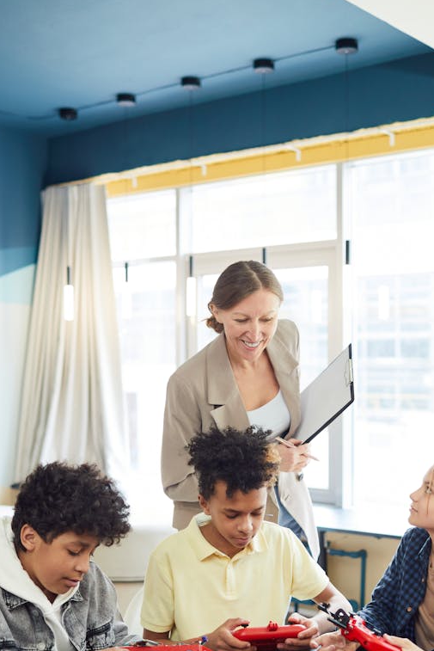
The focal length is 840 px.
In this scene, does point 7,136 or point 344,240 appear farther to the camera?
point 7,136

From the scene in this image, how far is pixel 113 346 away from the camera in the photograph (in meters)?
5.30

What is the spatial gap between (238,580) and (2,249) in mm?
4005

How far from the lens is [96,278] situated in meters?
5.32

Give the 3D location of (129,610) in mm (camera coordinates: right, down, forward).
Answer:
(-218, 705, 2057)

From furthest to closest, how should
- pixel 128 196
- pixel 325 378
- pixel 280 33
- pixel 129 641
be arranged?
pixel 128 196 > pixel 280 33 > pixel 325 378 > pixel 129 641

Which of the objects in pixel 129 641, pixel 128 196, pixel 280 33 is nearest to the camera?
pixel 129 641

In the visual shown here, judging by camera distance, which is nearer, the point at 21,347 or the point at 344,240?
the point at 344,240

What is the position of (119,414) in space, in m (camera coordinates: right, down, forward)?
(-0.61, 0.56, 5.26)

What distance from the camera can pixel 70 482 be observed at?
1.65m

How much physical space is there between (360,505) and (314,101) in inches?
83.7

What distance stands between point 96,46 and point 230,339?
2.20 m

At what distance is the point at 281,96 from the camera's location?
463 cm

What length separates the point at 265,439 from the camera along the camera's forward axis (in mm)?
2107

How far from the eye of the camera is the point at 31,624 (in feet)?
5.21

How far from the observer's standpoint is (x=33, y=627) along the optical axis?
159 cm

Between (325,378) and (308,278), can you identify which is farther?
(308,278)

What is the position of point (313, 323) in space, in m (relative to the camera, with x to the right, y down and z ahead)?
(0.52, -0.01, 4.52)

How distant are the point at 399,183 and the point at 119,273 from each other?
199 centimetres

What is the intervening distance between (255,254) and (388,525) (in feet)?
5.59

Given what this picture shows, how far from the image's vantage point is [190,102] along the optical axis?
499 centimetres

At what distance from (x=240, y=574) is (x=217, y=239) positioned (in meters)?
3.21

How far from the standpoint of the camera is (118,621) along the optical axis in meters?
1.80
